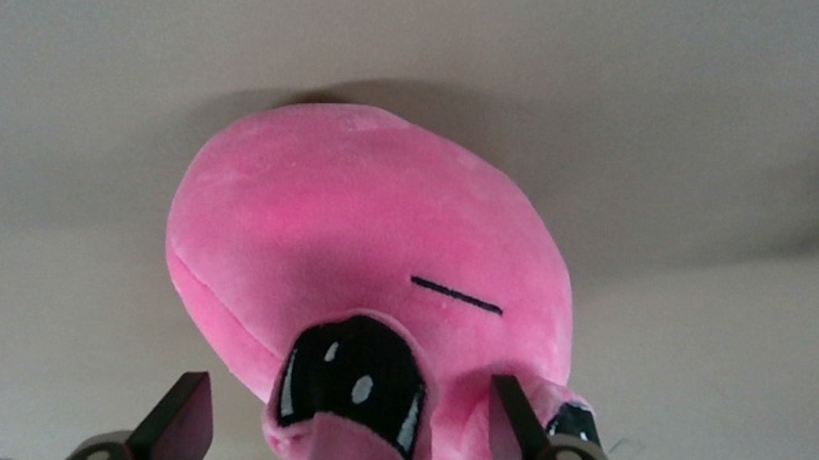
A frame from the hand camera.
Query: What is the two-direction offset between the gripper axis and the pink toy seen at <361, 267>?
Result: Right: 0.4 centimeters and up: 4.3 centimeters
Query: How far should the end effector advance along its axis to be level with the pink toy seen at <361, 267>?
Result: 0.7 centimeters
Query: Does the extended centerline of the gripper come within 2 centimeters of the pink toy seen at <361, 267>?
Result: No
